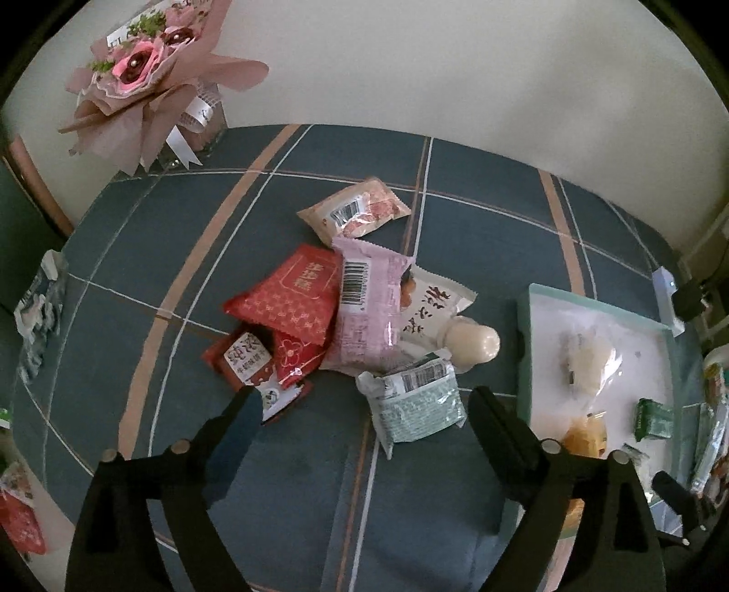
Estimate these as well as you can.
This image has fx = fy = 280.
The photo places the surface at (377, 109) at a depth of 36.0 cm.
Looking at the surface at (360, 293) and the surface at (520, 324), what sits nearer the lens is the surface at (360, 293).
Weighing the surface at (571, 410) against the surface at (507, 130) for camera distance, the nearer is the surface at (571, 410).
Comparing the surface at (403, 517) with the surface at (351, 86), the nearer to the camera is the surface at (403, 517).
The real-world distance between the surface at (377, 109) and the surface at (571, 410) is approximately 47.9 cm.
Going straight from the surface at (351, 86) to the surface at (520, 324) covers 40.9 cm.
